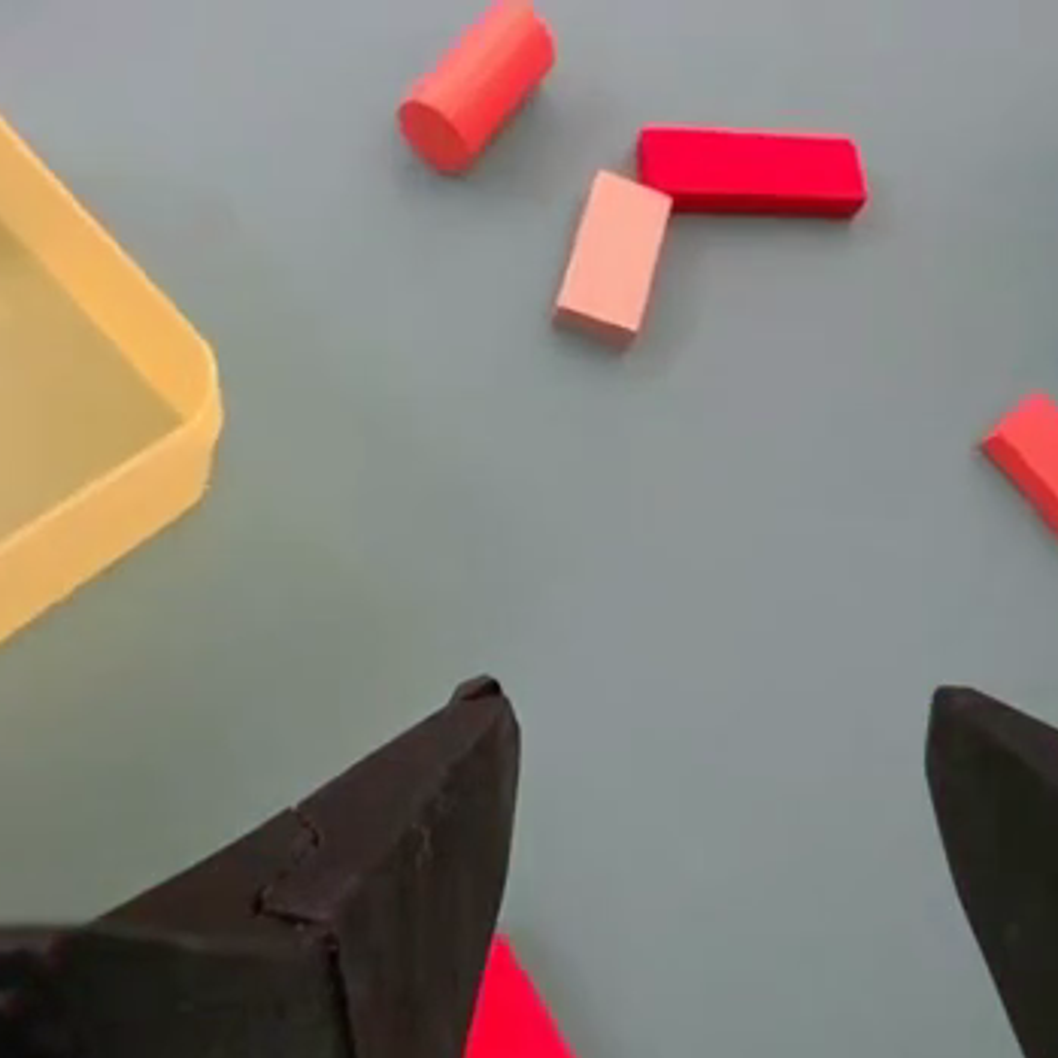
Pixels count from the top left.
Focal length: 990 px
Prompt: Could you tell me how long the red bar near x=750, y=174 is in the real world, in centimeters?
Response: 9

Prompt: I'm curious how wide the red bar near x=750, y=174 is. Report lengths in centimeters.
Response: 3

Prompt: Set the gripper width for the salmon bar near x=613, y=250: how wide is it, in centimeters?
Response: 3

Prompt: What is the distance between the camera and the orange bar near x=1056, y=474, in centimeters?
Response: 37

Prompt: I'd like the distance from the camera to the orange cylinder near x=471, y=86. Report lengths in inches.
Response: 13

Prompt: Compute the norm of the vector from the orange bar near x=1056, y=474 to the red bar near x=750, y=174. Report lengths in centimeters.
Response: 16

